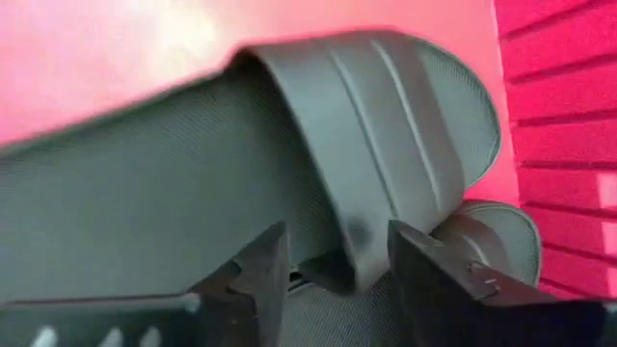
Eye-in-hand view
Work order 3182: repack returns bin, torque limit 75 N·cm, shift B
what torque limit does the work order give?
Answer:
75 N·cm
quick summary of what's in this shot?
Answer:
A pair of dark grey slide sandals on a bright pink-red surface, with black gripper fingers at the bottom of the frame.
which way to nudge the arm for the slide at (387, 145), left or right
Answer:
Right
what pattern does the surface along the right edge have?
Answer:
It has a row of roughly parallel dark grooves or slots.
i need the depth for the slide at (387, 145)
Round it.
Answer:
About 5 inches
